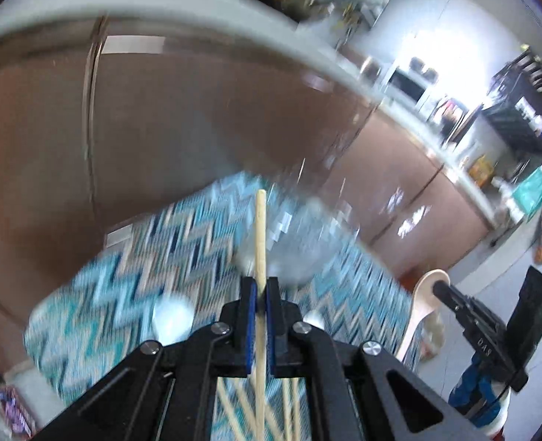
Between the blue zigzag mat near 123,271 and the spot at pixel 225,176, the lens is nearest to the blue zigzag mat near 123,271.
The distance between the lens and the spot at pixel 186,202 is 39.2 centimeters.
Comparing the spot at pixel 312,282 with the spot at pixel 120,322, the object at greater depth is the spot at pixel 312,282.
The nearer to the camera, of the spot at pixel 297,289 and the spot at pixel 434,274, is the spot at pixel 434,274.
The spot at pixel 83,333 has a depth from the camera of 17.5 centimeters.
